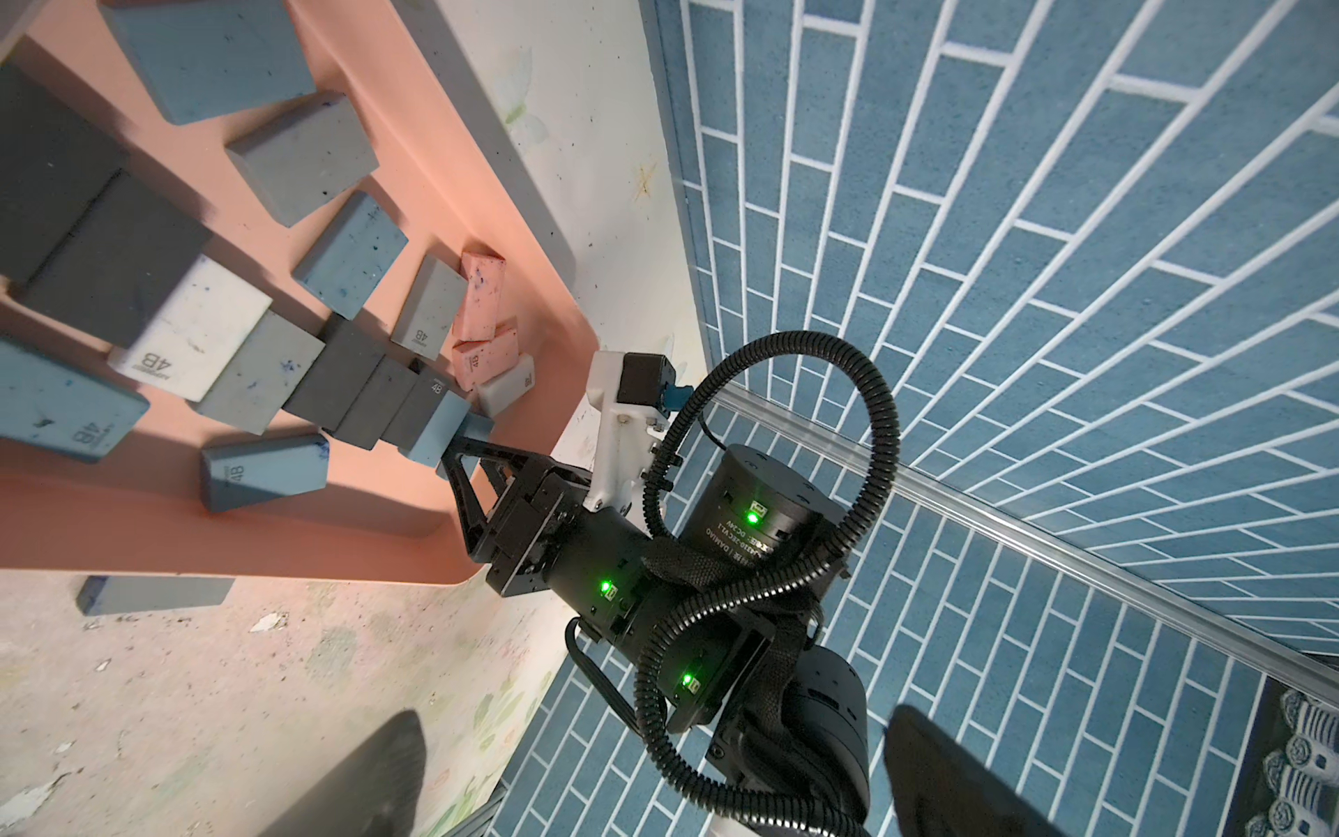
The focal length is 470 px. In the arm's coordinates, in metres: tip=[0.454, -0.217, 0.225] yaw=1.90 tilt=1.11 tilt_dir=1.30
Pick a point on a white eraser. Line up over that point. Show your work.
White eraser: at (202, 323)
Spot straight below the gripper: (130, 345)
Gap right in the picture ≈ 0.018 m
Gap up in the picture ≈ -0.006 m, ignoring height (the point only appears above the landing spot because of the viewpoint)
Picture right, in the arm's axes = (cos(yaw), sin(yaw)) = (cos(1.90), sin(1.90)) = (-0.323, 0.946)
Picture up, in the arm's axes = (-sin(yaw), cos(yaw)) = (-0.946, -0.323)
Move = gap right × picture right + gap up × picture up = 0.018 × (-0.323, 0.946) + (-0.006) × (-0.946, -0.323) = (0.000, 0.019) m
Target = tip + move = (0.454, -0.217) + (0.000, 0.019) = (0.454, -0.198) m
Length of the move = √(0.000² + 0.019²) = 0.019 m
Lined up before the move (within 0.02 m)? 0.019 < 0.02, so yes
